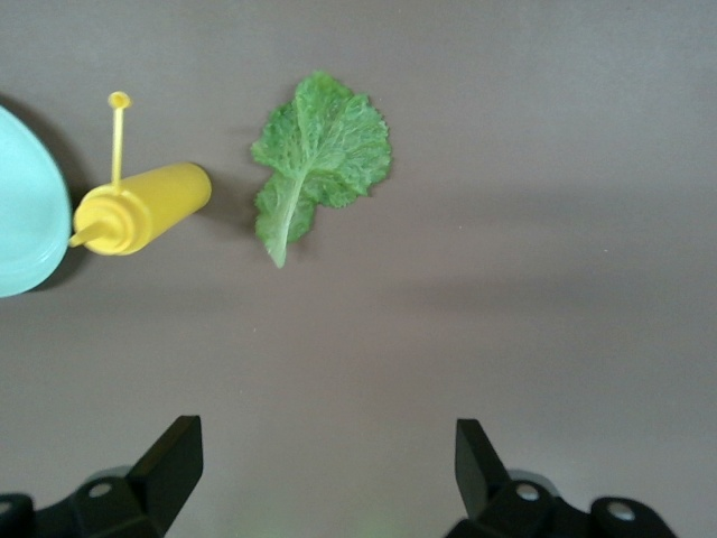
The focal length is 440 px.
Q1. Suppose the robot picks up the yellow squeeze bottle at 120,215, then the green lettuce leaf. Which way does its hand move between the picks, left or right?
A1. right

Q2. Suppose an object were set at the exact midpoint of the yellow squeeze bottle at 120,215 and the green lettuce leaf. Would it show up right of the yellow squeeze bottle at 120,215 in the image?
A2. yes

